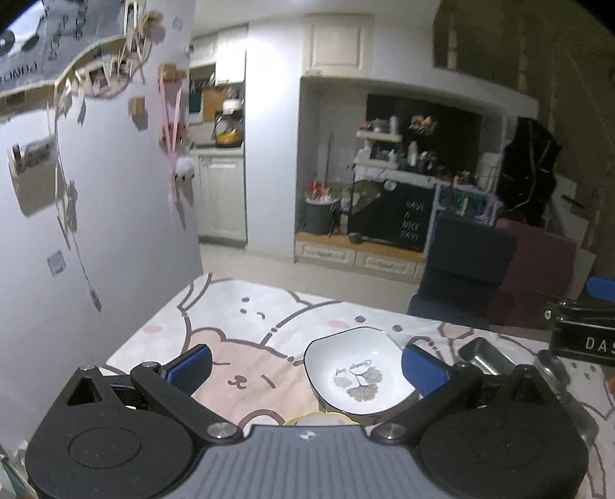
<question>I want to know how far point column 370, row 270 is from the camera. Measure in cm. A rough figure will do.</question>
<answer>223 centimeters, roughly.</answer>
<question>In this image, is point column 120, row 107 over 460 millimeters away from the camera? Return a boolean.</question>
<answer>True</answer>
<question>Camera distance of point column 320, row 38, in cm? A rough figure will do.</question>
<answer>142 centimeters from the camera.</answer>
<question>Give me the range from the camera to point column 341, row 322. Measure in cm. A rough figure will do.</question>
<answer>Looks like 63 centimeters.</answer>
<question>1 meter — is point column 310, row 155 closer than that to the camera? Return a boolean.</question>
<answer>False</answer>
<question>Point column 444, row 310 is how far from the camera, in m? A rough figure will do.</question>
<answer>The camera is 1.21 meters from point column 444, row 310.</answer>
